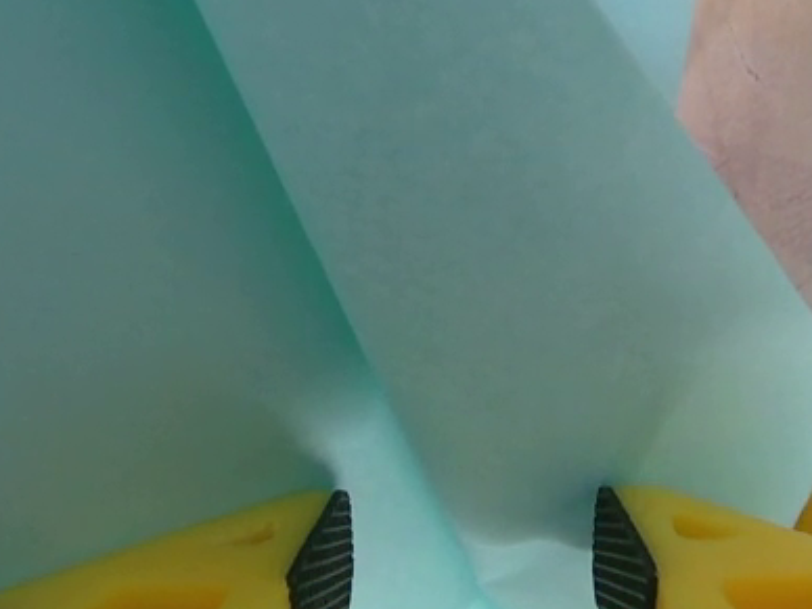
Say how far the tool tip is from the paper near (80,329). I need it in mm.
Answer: I estimate 49 millimetres.
